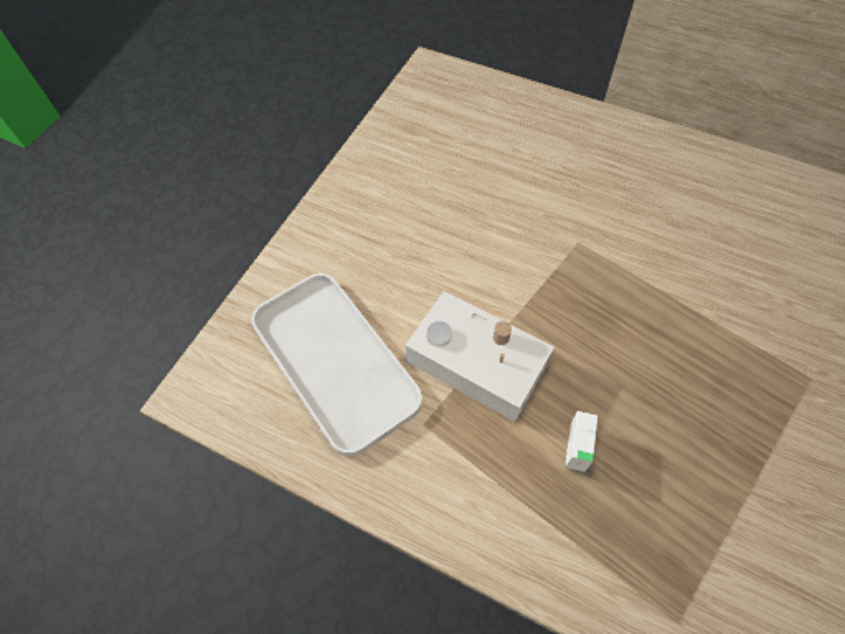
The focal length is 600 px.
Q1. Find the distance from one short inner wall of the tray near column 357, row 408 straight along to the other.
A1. 0.29 metres

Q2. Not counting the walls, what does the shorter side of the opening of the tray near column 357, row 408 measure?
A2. 0.14 metres

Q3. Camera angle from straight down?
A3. 30°

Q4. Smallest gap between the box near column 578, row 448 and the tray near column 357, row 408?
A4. 0.22 metres

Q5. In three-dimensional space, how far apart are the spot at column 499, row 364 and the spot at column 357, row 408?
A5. 0.22 metres

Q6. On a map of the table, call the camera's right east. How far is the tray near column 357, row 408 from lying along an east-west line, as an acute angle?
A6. 54°

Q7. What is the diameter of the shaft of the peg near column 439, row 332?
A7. 0.04 metres

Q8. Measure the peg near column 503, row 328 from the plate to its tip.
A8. 0.03 metres

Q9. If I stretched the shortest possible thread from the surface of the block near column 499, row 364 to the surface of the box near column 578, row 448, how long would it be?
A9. 0.07 metres

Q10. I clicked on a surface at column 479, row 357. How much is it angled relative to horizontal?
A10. 0°

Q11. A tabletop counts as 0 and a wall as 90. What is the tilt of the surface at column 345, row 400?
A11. 0°

